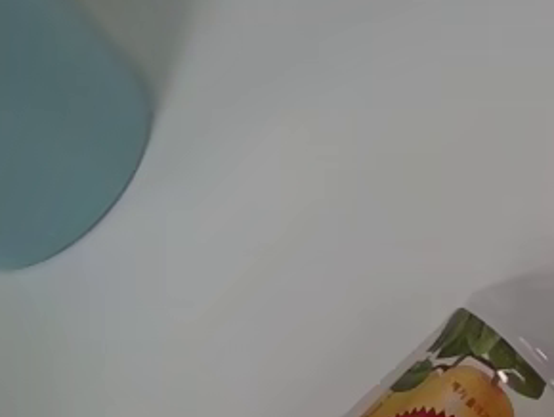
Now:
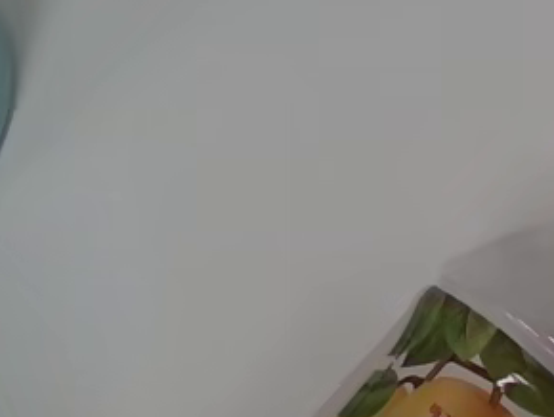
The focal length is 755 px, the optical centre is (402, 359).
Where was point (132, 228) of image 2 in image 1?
[234, 248]
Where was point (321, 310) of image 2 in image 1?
[375, 323]
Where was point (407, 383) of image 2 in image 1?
[439, 368]
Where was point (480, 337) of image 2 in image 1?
[489, 342]
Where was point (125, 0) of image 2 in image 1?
[242, 73]
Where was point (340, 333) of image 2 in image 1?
[388, 341]
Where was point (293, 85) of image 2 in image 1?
[368, 153]
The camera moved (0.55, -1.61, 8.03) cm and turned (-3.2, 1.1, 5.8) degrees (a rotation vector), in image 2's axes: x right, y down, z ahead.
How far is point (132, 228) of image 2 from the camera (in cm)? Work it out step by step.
Match in image 1: (234, 248)
Lens distortion: small
With the camera's turn undone = (234, 248) rotated by (3.2, -1.1, -5.8) degrees = (204, 223)
Parallax in x = 204 − 132 = 72 px
Pixels from centre = 204 − 402 = -198 px
Depth = (focal length × move right − pixels from centre × move ahead) ÷ parallax = (755 × 0.55 − (-198) × 8.03) ÷ 72 = (415.25 − (-1589.94)) ÷ 72 = 2005.19 ÷ 72 = 27.8 cm
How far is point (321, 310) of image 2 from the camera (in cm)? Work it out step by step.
Match in image 1: (375, 323)
Lens distortion: small
With the camera's turn undone = (375, 323) rotated by (3.2, -1.1, -5.8) degrees = (355, 284)
Parallax in x = 355 − 321 = 34 px
Pixels from centre = 355 − 402 = -47 px
Depth = (focal length × move right − pixels from centre × move ahead) ÷ parallax = (755 × 0.55 − (-47) × 8.03) ÷ 34 = (415.25 − (-377.41)) ÷ 34 = 792.66 ÷ 34 = 23.3 cm
